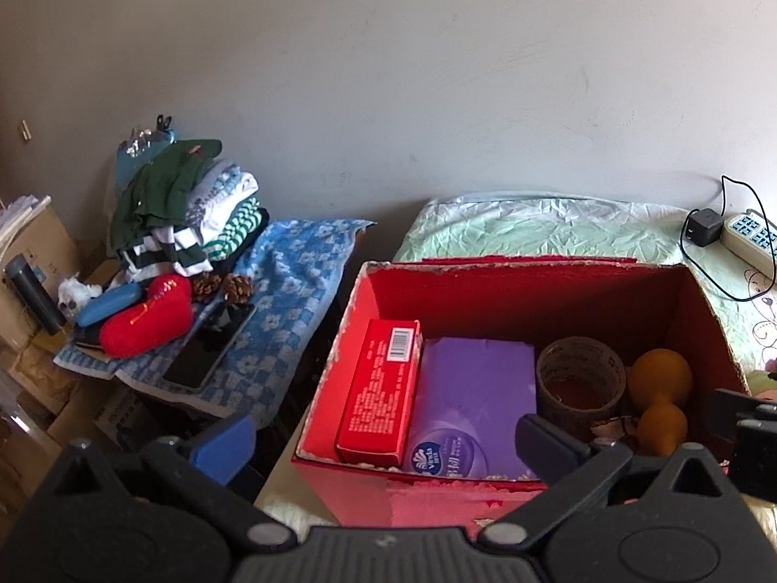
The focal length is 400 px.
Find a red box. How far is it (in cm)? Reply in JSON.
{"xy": [372, 433], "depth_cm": 27.0}
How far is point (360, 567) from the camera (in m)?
0.05
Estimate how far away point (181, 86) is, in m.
0.67
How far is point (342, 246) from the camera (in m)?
0.63
